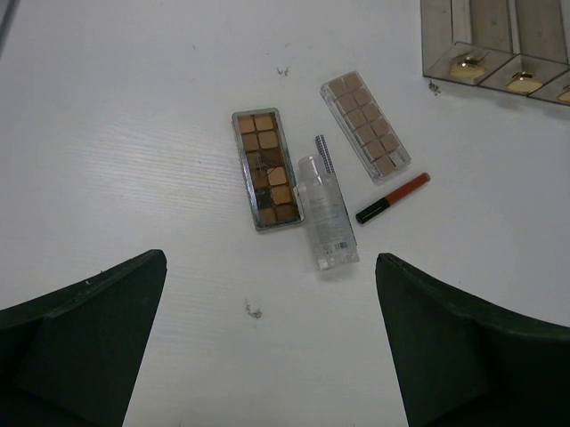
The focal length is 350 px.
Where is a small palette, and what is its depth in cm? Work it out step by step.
Position in the image: (375, 141)
Opposite edges: (337, 78), (393, 172)
Span in the image = sqrt((393 - 337)**2 + (172 - 78)**2) = 109 px
Actual span ~ 12.7 cm
Distance = focal length * actual span / span in the image = 350 * 12.7 / 109 = 40.8 cm
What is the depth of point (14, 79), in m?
0.342
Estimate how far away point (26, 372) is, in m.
0.071
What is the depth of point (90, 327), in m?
0.094
